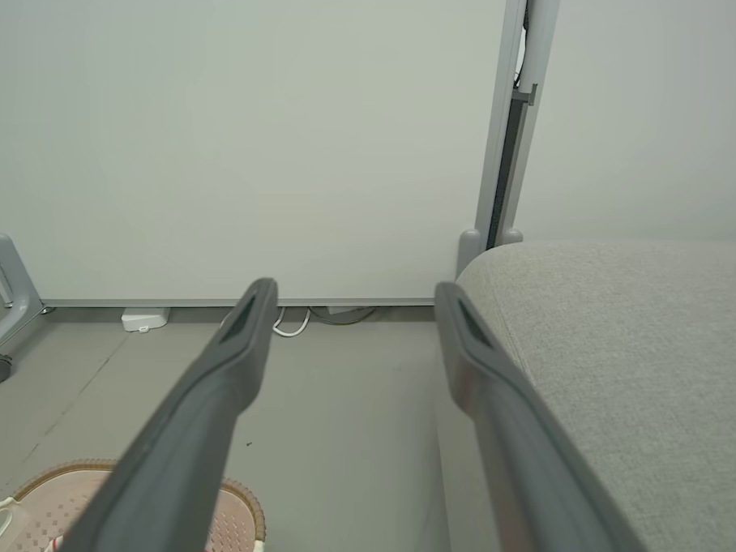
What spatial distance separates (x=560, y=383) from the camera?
11.34 inches

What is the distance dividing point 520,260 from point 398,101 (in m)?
0.345

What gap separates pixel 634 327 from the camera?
1.041ft

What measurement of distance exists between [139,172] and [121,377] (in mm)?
389

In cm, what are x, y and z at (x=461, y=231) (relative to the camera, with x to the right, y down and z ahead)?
(17.6, -8.5, 75.2)

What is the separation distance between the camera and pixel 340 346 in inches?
32.25

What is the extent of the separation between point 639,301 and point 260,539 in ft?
1.330

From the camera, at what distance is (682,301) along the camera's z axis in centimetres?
33.9

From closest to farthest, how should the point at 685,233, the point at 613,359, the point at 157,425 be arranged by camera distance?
the point at 157,425 → the point at 613,359 → the point at 685,233

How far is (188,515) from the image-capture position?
0.060 meters

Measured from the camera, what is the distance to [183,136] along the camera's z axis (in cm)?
65.4

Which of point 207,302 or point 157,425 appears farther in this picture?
point 207,302

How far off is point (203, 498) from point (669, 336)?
0.352 meters

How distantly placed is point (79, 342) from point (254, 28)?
0.728 meters

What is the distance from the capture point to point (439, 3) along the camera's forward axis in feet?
1.838

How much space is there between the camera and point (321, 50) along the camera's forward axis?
59.1 centimetres

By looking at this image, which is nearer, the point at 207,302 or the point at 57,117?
the point at 57,117

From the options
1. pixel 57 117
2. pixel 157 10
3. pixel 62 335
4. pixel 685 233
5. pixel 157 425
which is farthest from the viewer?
pixel 62 335

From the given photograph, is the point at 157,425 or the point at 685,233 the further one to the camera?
the point at 685,233

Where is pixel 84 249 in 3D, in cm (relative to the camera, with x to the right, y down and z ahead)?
(-56.7, -5.4, 76.7)

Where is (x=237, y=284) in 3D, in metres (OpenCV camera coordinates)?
(-0.270, 0.017, 0.810)

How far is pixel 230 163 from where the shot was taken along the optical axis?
2.232 ft

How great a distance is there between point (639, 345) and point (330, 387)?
531mm
